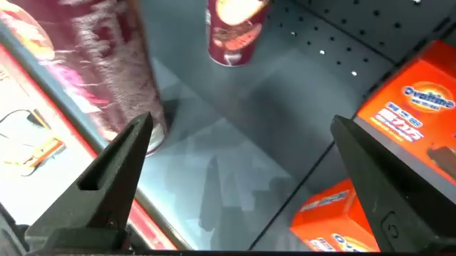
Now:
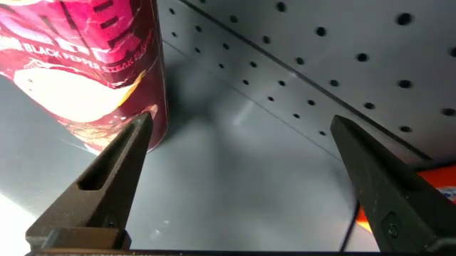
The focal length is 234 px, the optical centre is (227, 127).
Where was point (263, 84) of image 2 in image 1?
[308, 35]
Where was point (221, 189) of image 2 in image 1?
[279, 88]
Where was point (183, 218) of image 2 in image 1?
[257, 96]
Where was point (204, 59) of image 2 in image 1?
[274, 23]
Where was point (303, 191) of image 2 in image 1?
[328, 98]
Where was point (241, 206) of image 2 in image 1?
[290, 98]
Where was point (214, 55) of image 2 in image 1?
[281, 19]
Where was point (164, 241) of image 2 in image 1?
[246, 104]
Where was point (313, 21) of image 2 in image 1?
out of view
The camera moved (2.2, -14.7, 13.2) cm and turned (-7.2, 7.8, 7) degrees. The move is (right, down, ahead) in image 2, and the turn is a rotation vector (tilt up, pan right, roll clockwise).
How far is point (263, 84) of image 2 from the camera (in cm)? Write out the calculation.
Match in image 1: (308, 35)
Lens distortion: small
Corrected for the turn = (308, 35) rotated by (7.2, -7.8, -7) degrees = (264, -5)
Parallax in y = -5 - 84 = -89 px
Pixels from centre = -5 - 127 = -132 px
Depth = (focal length * move down - pixels from centre * move ahead) / parallax = (234 * (-14.7) - (-132) * 13.2) / (-89) = (-3439.8 - (-1742.4)) / (-89) = -1697.4 / (-89) = 19.1 cm
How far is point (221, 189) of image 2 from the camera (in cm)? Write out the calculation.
Match in image 1: (279, 88)
Lens distortion: small
Corrected for the turn = (279, 88) rotated by (7.2, -7.8, -7) degrees = (241, 54)
Parallax in y = 54 - 189 = -135 px
Pixels from centre = 54 - 127 = -73 px
Depth = (focal length * move down - pixels from centre * move ahead) / parallax = (234 * (-14.7) - (-73) * 13.2) / (-135) = (-3439.8 - (-963.6)) / (-135) = -2476.2 / (-135) = 18.3 cm
